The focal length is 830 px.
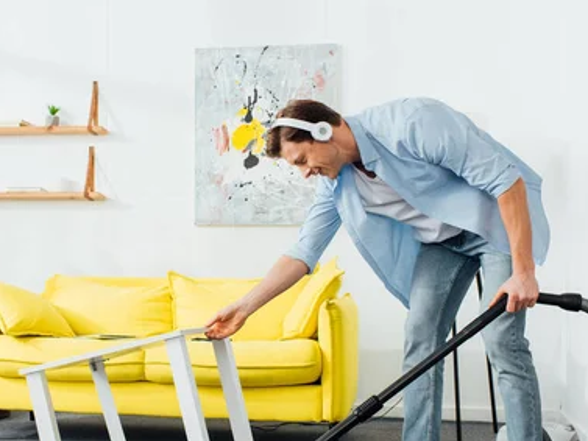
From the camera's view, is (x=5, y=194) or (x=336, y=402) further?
(x=5, y=194)

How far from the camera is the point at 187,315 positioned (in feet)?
11.6

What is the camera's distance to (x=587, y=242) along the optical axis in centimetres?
313

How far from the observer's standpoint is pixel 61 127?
4.06 meters

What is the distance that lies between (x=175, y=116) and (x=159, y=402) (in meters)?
1.61

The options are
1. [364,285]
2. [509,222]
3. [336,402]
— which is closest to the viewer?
[509,222]

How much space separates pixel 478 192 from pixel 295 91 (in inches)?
82.1

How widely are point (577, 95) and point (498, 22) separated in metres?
0.79

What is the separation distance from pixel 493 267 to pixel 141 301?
190 cm

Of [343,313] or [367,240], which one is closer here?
[367,240]

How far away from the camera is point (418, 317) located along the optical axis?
2223 mm

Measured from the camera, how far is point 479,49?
13.2ft

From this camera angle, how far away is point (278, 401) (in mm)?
2995

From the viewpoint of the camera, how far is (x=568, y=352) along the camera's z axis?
365 cm

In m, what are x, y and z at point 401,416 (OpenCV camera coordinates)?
(0.50, 0.92, 3.88)

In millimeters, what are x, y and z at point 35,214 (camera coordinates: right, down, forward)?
(-1309, -33, 4123)

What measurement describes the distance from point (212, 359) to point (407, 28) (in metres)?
1.98

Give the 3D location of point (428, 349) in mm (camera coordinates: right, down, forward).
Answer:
(352, 342, 2211)

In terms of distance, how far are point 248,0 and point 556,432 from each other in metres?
2.59

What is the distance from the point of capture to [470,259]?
2256 millimetres

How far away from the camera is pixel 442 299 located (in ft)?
7.31

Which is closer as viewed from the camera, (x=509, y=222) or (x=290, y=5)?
(x=509, y=222)

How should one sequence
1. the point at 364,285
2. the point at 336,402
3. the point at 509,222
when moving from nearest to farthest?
1. the point at 509,222
2. the point at 336,402
3. the point at 364,285
